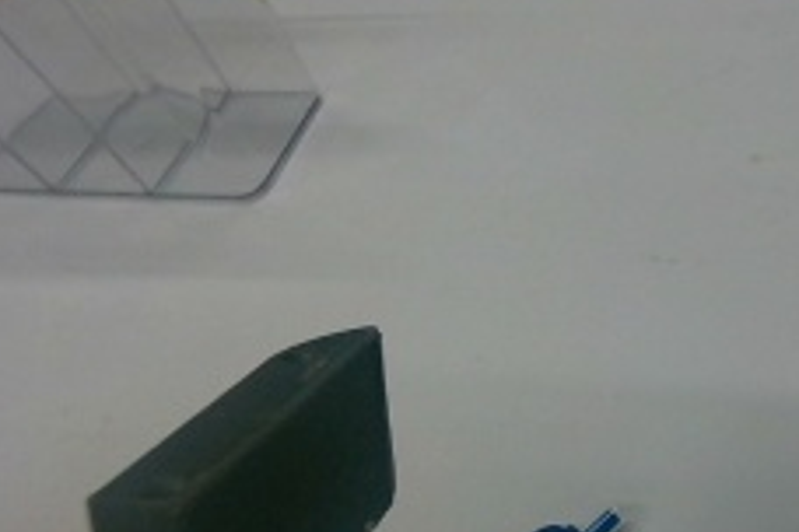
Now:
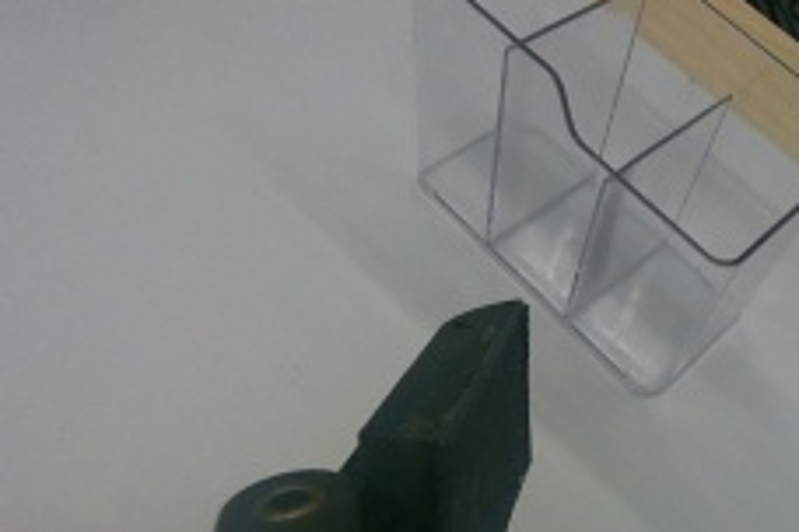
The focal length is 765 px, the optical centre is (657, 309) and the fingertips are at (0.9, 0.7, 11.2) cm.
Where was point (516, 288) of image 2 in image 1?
[106, 205]
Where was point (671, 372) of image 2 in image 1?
[266, 171]
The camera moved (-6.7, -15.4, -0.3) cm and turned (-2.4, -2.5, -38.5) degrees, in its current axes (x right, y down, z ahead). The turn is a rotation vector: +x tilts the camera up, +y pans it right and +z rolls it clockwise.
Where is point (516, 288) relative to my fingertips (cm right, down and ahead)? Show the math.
In image 1: (106, 205)
Lens distortion: small
Corrected for the turn = (106, 205) rotated by (2.4, 2.5, 38.5) degrees = (335, -130)
Shift in y = -130 - 288 = -418 px
Pixels from centre = -130 - 309 = -439 px
Depth = (focal length × move down - pixels from centre × move ahead) / shift = (765 × (-15.4) - (-439) × (-0.3)) / (-418) = (-11781 - 131.7) / (-418) = -11912.7 / (-418) = 28.5 cm
Right of the camera = (x - centre x) × depth / focal length = (516 - 657) × 28.5 / 765 = -5.3 cm
Down from the camera = (y - centre y) × depth / focal length = (288 - 309) × 28.5 / 765 = -0.8 cm
Offset = (right, down, depth) - fingertips = (-5.3, -0.8, 28.5) - (0.9, 0.7, 11.2) = (-6.2, -1.5, 17.3) cm
Is that point where the fingertips would close? no
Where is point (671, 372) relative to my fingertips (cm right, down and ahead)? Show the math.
In image 1: (266, 171)
Lens distortion: small
Corrected for the turn = (266, 171) rotated by (2.4, 2.5, 38.5) degrees = (479, -60)
Shift in y = -60 - 372 = -432 px
Pixels from centre = -60 - 309 = -369 px
Depth = (focal length × move down - pixels from centre × move ahead) / shift = (765 × (-15.4) - (-369) × (-0.3)) / (-432) = (-11781 - 110.7) / (-432) = -11891.7 / (-432) = 27.5 cm
Right of the camera = (x - centre x) × depth / focal length = (671 - 657) × 27.5 / 765 = 0.5 cm
Down from the camera = (y - centre y) × depth / focal length = (372 - 309) × 27.5 / 765 = 2.3 cm
Offset = (right, down, depth) - fingertips = (0.5, 2.3, 27.5) - (0.9, 0.7, 11.2) = (-0.4, 1.6, 16.3) cm
Is that point where the fingertips would close? no
